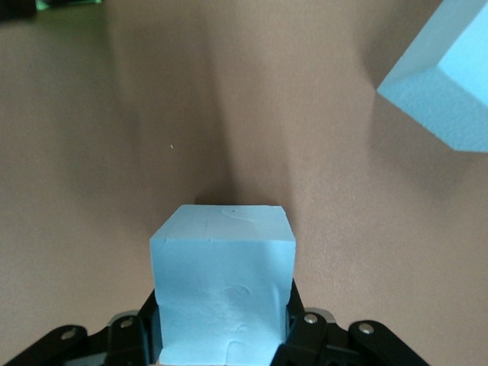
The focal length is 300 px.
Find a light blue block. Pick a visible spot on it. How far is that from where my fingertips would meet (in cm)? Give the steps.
Where the fingertips would meet: pixel (226, 291), depth ≈ 16.4 cm
Light blue block: pixel (223, 259), depth ≈ 11.7 cm
Forward = object depth - fingertip depth = 11.7 - 16.4 = -4.7 cm
Right of the fingertips ≈ 0.2 cm
Down from the fingertips ≈ -3.0 cm
Straight-line distance = sqrt(forward^2 + right^2 + down^2) = sqrt((-4.7)^2 + 0.2^2 + (-3.0)^2) = 5.6 cm
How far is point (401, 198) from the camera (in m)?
0.18
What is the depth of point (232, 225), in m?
0.14
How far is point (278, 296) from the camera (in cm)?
11.9
